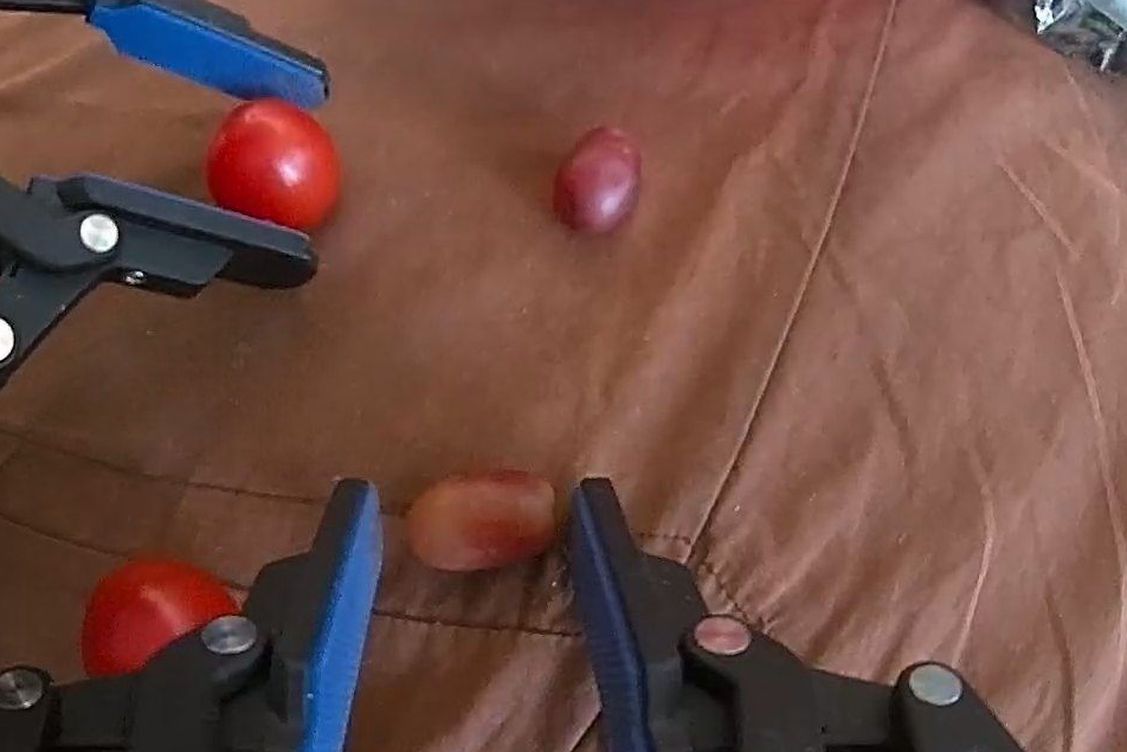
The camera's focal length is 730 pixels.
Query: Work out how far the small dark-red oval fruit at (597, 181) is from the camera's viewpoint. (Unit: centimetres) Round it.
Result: 15 centimetres.
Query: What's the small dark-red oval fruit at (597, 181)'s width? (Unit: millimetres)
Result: 18 millimetres.
